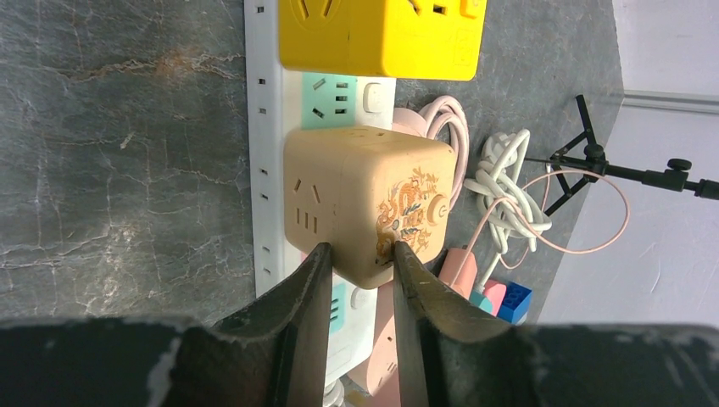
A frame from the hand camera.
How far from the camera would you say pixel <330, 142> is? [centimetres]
The camera sees pixel <330, 142> at a depth of 14.5 centimetres.
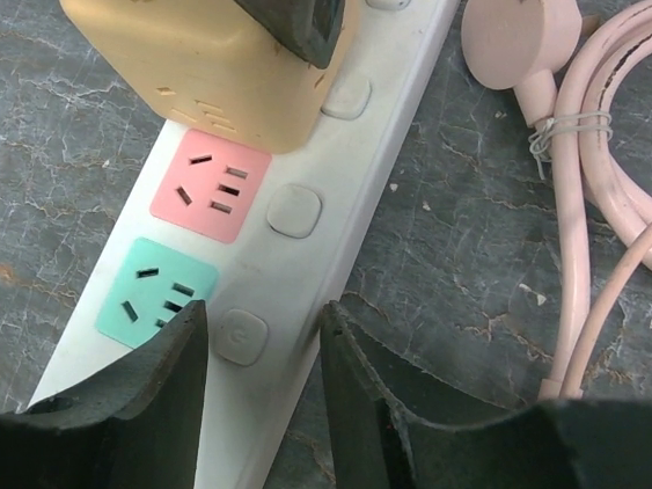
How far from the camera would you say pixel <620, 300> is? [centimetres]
The camera sees pixel <620, 300> at a depth of 16.4 centimetres.
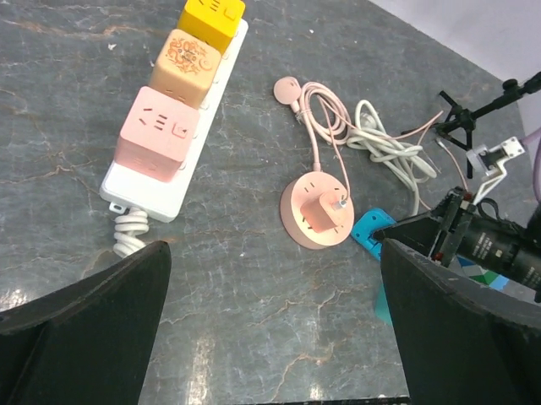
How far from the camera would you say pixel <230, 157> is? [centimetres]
The camera sees pixel <230, 157> at a depth of 46.4 centimetres.
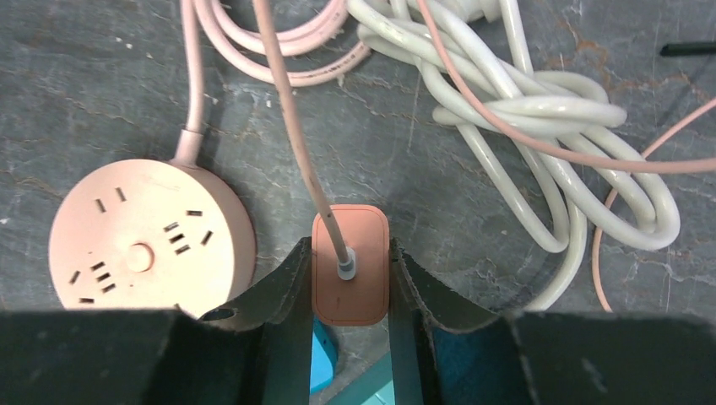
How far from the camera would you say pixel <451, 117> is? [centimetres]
The camera sees pixel <451, 117> at a depth of 15.6 centimetres.
